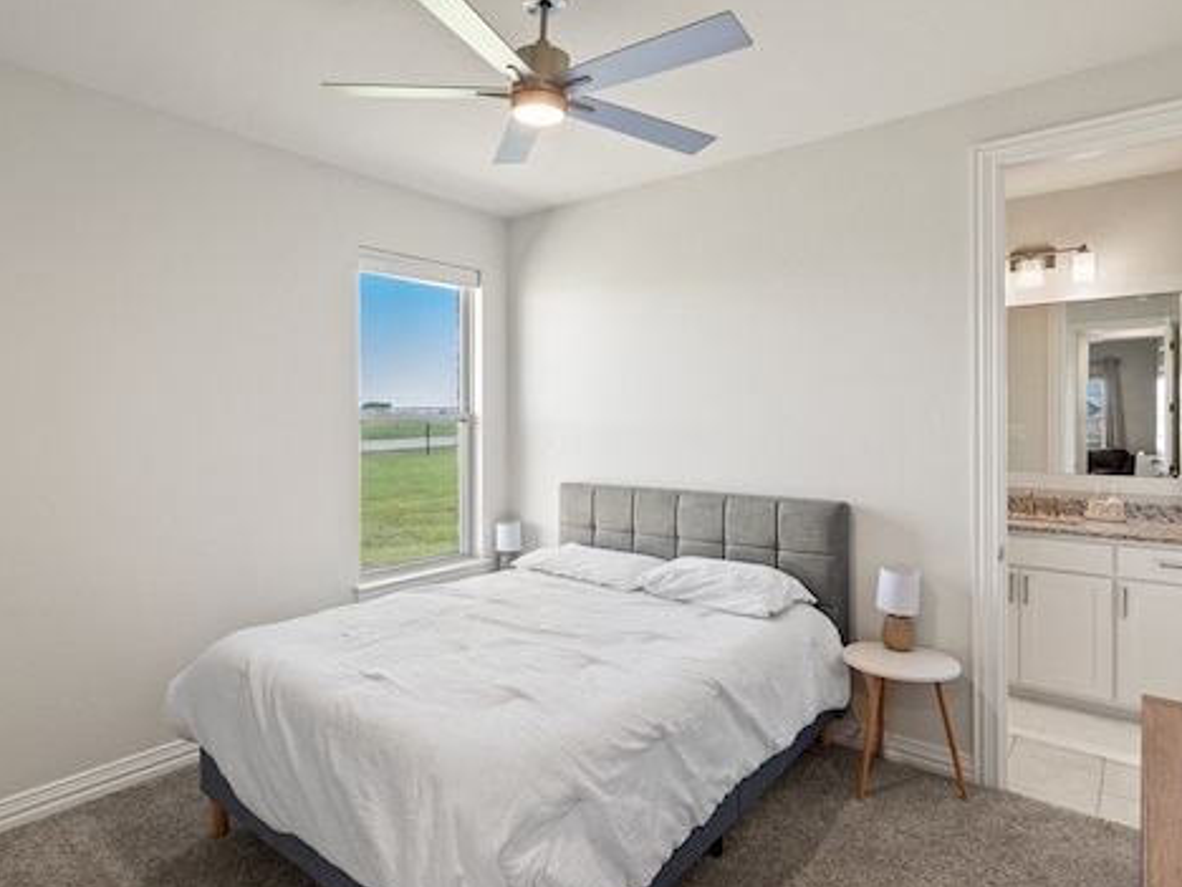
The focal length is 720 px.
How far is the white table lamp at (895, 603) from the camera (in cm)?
282.2
